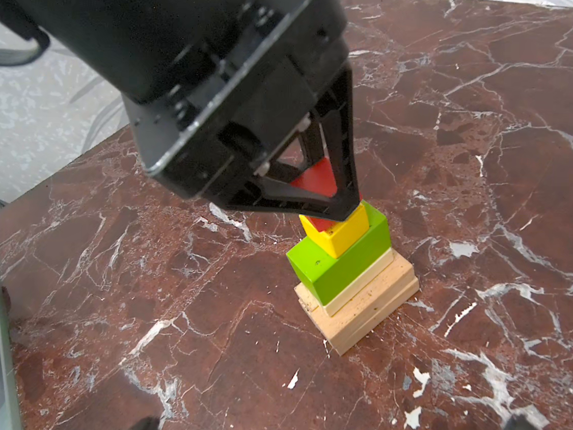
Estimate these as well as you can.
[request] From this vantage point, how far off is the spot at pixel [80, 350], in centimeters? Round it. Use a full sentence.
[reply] In camera coordinates, the spot at pixel [80, 350] has a depth of 33 cm.
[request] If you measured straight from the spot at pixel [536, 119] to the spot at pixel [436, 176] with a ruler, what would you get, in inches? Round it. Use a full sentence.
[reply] Taking depth into account, the spot at pixel [536, 119] and the spot at pixel [436, 176] are 4 in apart.
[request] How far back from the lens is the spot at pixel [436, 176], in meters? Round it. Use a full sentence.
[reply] The distance from the camera to the spot at pixel [436, 176] is 0.31 m.
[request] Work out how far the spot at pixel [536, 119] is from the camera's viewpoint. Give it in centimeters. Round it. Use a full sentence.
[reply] From the lens, the spot at pixel [536, 119] is about 31 cm away.
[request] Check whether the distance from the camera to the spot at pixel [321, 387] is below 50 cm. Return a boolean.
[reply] true
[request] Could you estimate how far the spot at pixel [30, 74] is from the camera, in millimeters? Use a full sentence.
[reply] The z-distance from the camera to the spot at pixel [30, 74] is 599 mm.
